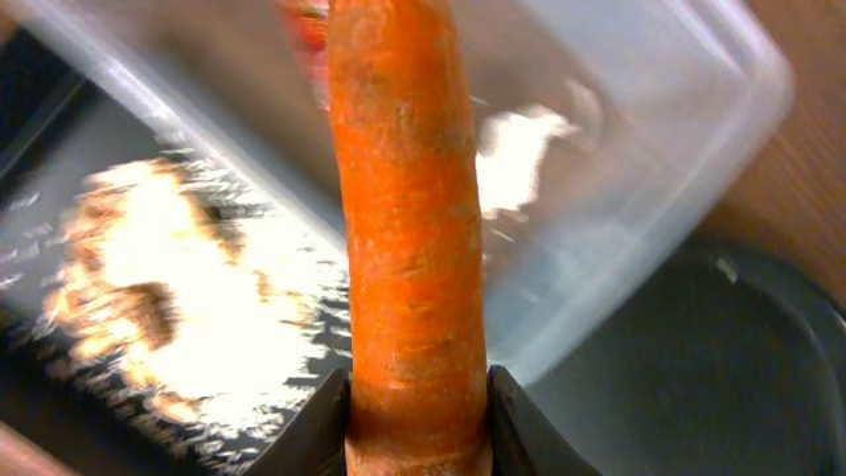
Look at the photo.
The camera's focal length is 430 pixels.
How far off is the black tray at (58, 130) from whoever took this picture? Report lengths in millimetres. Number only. 236
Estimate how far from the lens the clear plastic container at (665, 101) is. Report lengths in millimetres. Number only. 235
